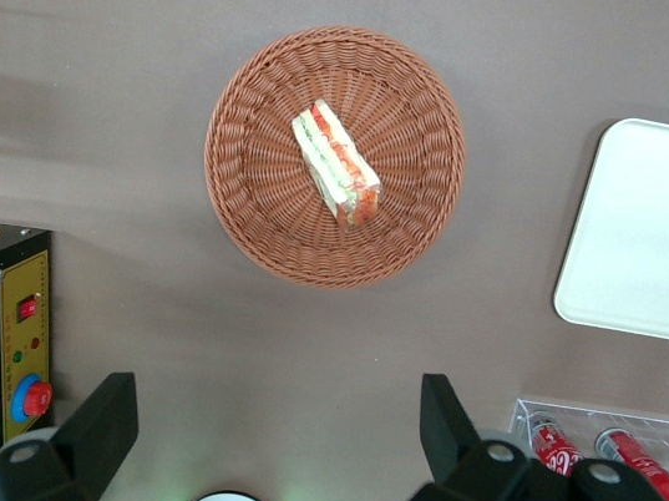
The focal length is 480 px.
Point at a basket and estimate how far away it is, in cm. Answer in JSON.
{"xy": [253, 188], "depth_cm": 59.3}
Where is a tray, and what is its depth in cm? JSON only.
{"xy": [652, 244], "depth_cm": 61.3}
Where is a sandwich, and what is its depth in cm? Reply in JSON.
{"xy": [336, 166], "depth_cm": 48.5}
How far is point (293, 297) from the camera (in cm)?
64.0
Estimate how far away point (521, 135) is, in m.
0.590
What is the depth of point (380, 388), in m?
0.666
